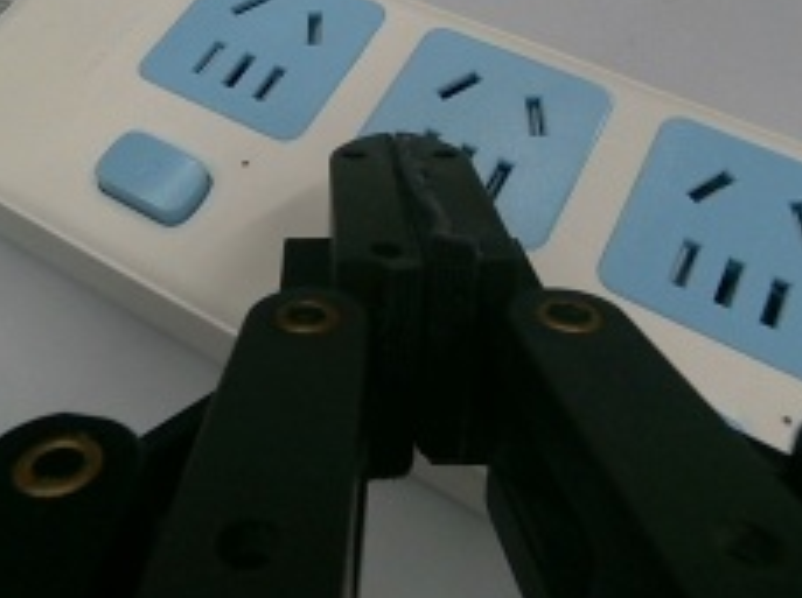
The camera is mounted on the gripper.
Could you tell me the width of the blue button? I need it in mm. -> 12 millimeters.
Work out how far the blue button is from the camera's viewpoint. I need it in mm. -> 121 millimeters.
